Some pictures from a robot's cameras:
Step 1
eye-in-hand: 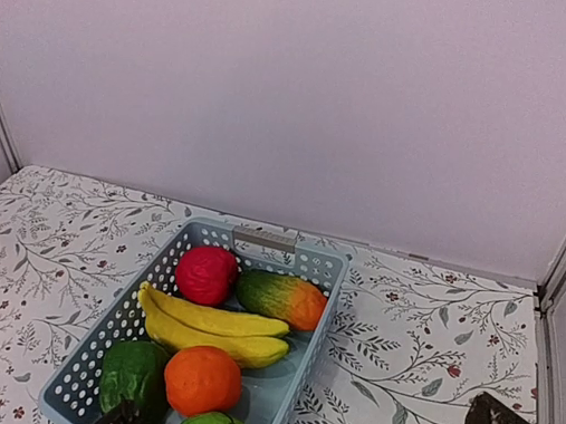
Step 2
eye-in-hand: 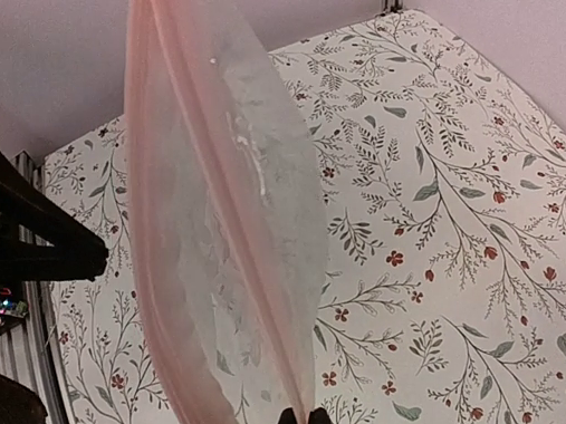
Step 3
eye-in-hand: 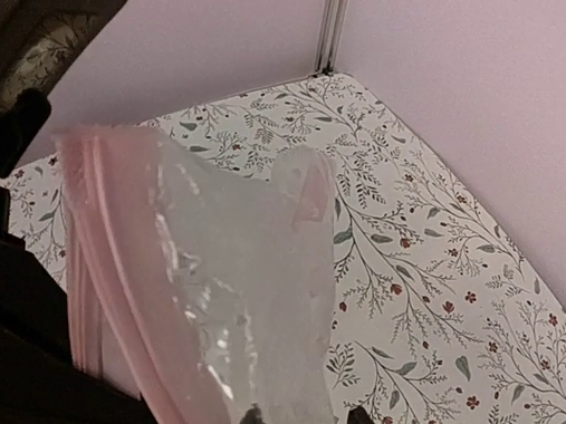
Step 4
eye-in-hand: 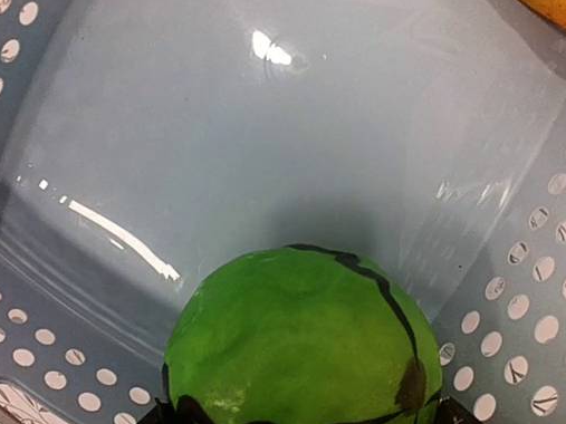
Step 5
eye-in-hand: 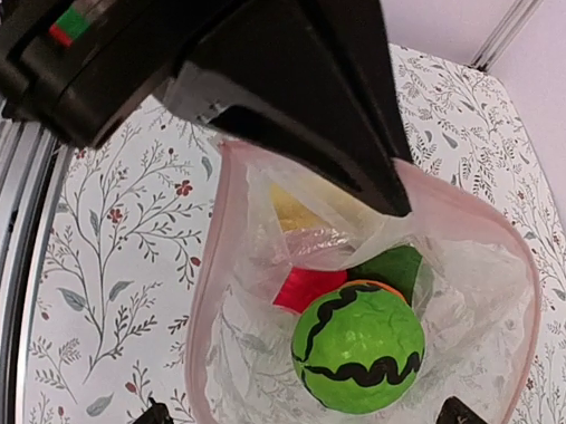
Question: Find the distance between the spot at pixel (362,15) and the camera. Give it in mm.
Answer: 74 millimetres

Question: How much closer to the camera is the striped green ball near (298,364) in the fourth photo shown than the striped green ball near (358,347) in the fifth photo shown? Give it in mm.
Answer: 114 millimetres

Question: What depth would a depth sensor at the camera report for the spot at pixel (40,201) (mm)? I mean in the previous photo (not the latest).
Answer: 134 millimetres

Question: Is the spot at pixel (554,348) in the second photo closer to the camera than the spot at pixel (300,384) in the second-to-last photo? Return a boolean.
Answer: False

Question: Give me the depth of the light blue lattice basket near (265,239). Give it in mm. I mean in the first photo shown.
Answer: 432 millimetres

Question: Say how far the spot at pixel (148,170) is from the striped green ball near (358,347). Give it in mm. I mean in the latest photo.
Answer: 296 millimetres

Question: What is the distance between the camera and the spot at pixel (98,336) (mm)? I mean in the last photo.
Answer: 299 millimetres

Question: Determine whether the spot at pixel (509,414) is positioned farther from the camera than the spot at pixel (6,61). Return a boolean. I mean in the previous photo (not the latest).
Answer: False

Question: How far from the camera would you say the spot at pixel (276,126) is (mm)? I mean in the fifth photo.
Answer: 113 millimetres

